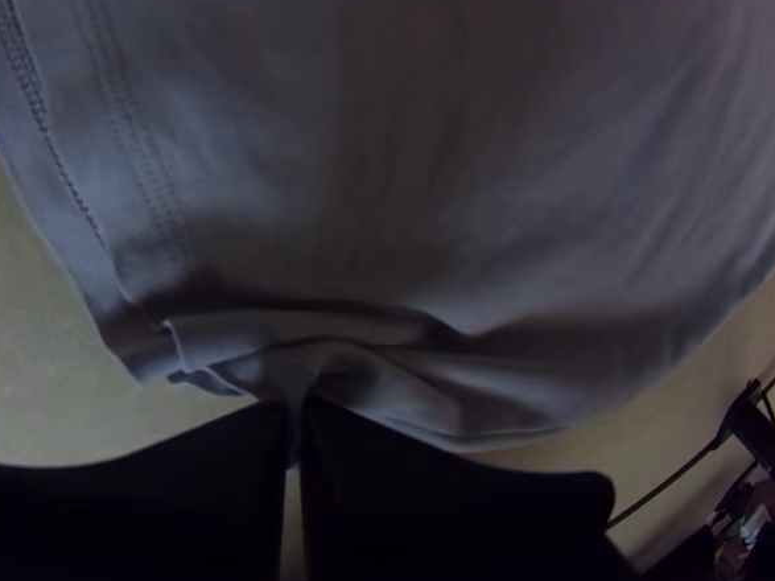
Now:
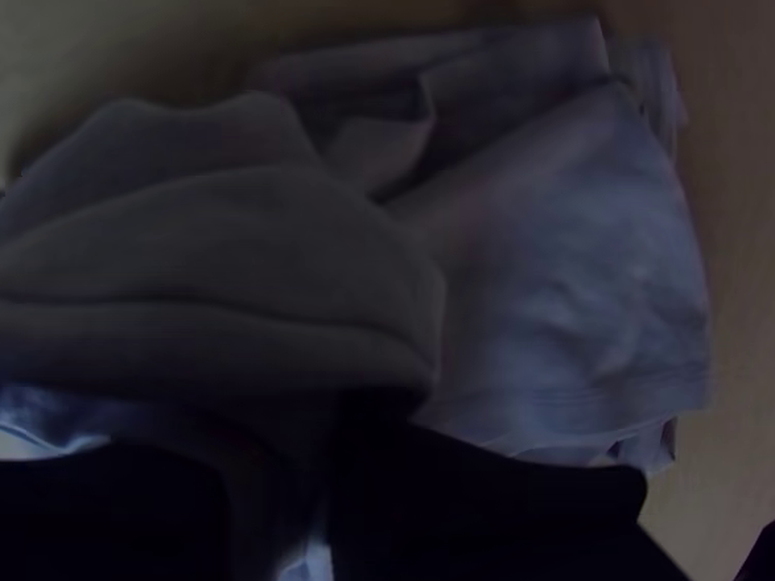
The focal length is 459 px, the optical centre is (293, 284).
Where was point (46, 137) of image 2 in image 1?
out of view
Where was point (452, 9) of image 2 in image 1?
out of view
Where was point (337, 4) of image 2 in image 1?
out of view
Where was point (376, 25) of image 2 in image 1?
out of view
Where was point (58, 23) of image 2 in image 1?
out of view
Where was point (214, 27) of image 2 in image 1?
out of view
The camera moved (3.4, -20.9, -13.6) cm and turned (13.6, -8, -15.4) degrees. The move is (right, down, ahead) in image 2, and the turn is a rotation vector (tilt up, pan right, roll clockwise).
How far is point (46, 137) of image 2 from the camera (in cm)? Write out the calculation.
Same point in image 1: out of view, so can't triangulate
Depth ≈ 18.2 cm
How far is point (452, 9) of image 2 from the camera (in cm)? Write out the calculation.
Same point in image 1: out of view, so can't triangulate
Depth ≈ 15.7 cm
